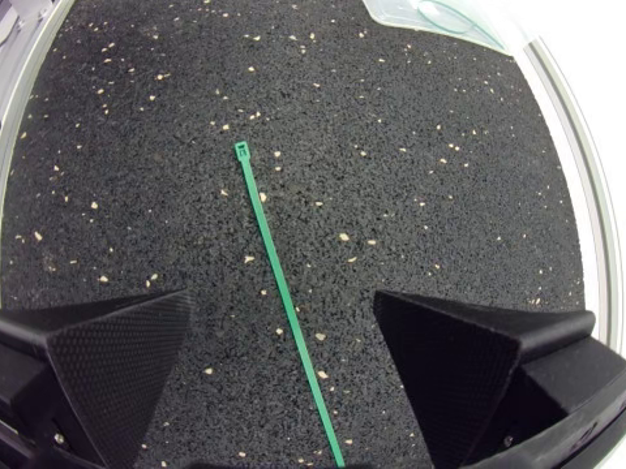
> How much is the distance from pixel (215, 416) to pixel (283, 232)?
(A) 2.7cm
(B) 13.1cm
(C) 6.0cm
B
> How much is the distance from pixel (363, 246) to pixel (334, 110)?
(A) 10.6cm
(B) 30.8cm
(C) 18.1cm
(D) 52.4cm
A
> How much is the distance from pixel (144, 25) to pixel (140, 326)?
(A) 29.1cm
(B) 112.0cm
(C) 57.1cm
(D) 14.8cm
A
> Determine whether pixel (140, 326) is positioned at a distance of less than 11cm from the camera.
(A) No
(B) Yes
B
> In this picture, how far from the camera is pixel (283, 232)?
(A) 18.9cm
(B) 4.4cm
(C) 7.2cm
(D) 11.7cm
A
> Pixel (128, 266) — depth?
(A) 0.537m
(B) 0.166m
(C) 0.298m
B
